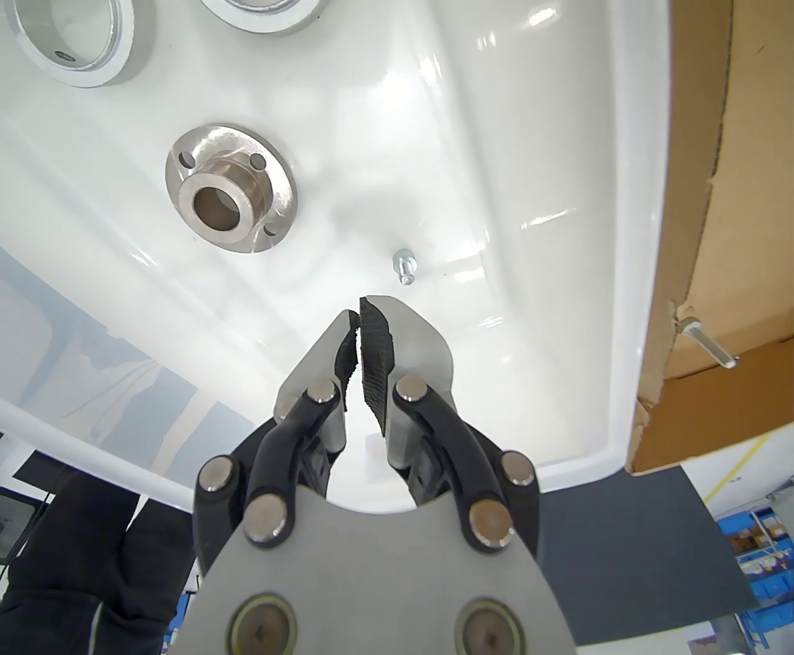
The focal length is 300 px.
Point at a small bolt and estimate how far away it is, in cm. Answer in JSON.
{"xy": [405, 266], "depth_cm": 16.0}
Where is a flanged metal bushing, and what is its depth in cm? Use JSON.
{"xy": [229, 186], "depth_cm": 12.0}
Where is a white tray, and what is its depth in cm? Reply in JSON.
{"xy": [496, 124], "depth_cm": 12.3}
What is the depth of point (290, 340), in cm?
20.5
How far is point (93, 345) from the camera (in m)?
0.191
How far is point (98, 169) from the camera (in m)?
0.128
